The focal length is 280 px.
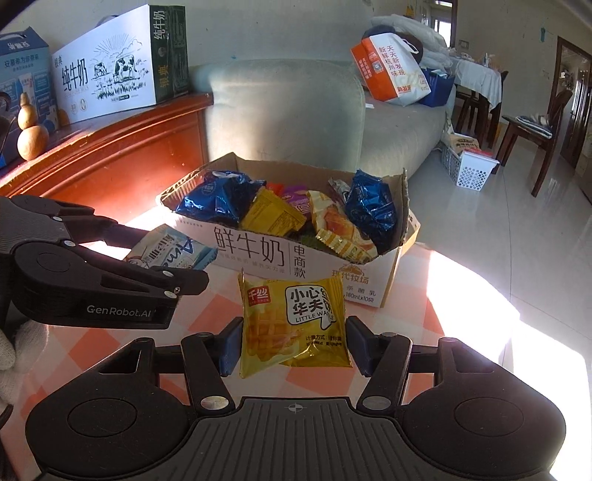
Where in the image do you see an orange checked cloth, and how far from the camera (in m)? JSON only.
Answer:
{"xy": [416, 308], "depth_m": 0.291}

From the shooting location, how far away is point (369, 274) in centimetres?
25.7

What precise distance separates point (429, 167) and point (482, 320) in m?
1.383

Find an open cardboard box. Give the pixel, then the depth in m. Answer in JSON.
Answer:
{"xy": [259, 248], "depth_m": 0.287}

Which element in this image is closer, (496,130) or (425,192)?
(425,192)

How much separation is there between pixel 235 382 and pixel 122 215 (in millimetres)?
364

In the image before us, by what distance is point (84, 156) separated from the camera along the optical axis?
0.992ft

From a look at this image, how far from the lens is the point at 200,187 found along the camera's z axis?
0.300 meters

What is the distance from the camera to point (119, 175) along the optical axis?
1.243 ft

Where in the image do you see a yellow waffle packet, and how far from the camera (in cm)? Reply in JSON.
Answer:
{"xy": [292, 322], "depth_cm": 13.1}

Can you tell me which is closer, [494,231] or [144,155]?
[144,155]

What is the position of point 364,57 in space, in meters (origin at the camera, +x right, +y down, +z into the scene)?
(0.318, -0.927, 1.012)

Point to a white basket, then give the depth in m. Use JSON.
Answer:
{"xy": [470, 168], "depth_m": 1.157}

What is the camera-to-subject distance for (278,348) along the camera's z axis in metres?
0.125

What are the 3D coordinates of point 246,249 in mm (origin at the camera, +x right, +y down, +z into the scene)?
(-54, -8, 296)

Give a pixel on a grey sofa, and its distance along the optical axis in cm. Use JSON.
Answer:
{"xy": [289, 111], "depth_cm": 39.1}

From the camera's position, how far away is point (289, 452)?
4.3 centimetres

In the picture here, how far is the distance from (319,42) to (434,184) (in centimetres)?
97.9

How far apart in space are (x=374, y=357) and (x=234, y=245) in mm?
233

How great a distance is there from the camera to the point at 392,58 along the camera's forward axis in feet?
3.126

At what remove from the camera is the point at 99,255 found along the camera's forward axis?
11.8 centimetres

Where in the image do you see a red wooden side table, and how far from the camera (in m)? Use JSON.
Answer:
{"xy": [111, 148], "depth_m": 0.340}

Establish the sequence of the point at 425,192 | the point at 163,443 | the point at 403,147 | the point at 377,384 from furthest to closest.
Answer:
the point at 425,192
the point at 403,147
the point at 377,384
the point at 163,443
